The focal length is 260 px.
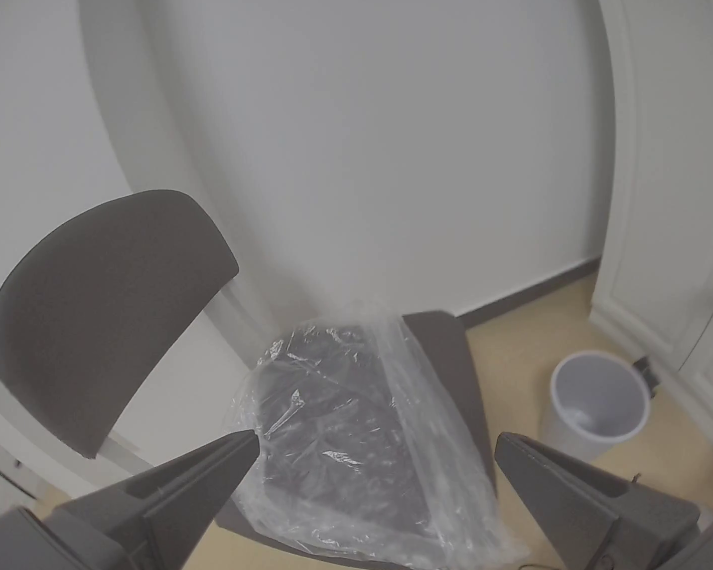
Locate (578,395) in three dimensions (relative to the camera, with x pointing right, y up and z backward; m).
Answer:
(0.583, -0.282, -0.504)

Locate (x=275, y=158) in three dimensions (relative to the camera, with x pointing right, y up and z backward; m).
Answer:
(-0.190, 0.296, -0.568)

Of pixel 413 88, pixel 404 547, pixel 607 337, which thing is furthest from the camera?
pixel 607 337

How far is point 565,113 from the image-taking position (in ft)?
1.92

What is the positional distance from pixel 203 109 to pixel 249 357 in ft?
1.83

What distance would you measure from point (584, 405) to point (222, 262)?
0.92m

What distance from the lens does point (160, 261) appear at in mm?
313

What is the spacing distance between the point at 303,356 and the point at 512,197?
2.481ft

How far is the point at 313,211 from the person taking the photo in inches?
25.38

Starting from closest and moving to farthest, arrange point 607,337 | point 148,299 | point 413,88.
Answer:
point 148,299, point 413,88, point 607,337

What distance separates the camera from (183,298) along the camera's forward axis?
345mm

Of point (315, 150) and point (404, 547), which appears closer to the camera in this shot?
point (404, 547)

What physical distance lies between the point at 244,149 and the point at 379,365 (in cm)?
55.1

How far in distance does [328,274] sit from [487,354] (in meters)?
0.61

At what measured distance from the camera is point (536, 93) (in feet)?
1.82

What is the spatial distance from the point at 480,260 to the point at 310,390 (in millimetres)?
704

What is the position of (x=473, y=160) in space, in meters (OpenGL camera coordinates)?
(0.316, 0.348, -0.640)

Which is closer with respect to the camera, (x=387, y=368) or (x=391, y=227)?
(x=387, y=368)

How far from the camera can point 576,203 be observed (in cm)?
74.8

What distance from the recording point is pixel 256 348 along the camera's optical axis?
0.50m

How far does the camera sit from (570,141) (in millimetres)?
632

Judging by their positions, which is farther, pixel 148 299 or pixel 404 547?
pixel 148 299

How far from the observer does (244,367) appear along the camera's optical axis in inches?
19.17
